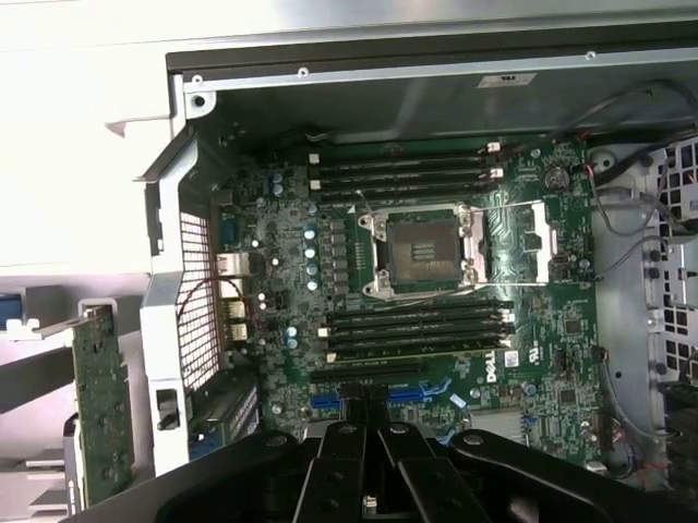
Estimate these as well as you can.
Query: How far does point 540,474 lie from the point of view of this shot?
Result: ~87 mm.
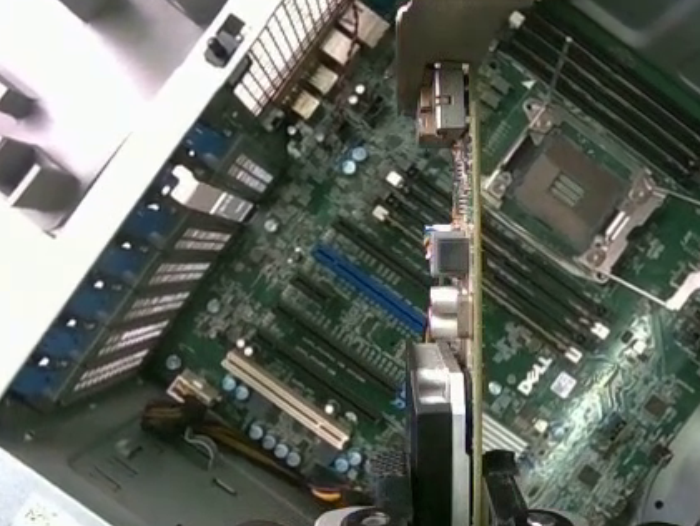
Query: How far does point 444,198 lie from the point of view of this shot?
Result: ~386 mm.
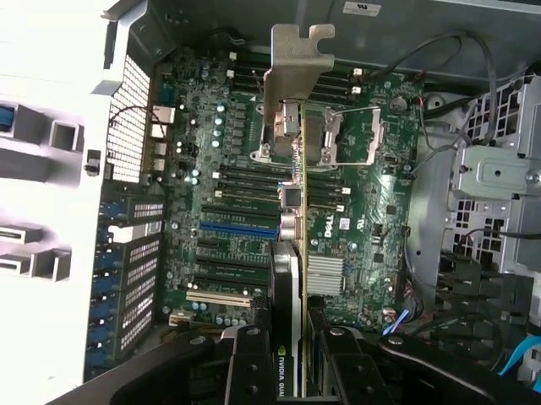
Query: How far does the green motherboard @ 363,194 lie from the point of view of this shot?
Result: ~392 mm.
